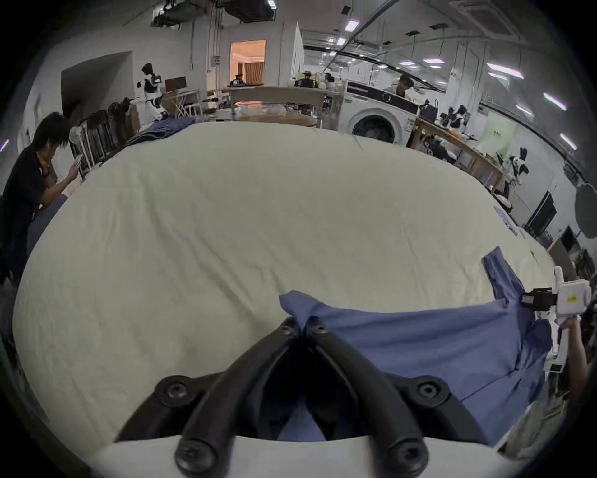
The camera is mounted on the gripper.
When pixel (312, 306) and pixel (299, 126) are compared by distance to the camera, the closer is pixel (312, 306).
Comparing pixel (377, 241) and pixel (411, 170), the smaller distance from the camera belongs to pixel (377, 241).
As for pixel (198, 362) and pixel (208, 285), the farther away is pixel (208, 285).
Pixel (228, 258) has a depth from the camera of 203mm.
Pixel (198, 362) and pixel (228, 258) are 123mm apart.
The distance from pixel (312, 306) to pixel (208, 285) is 119mm.
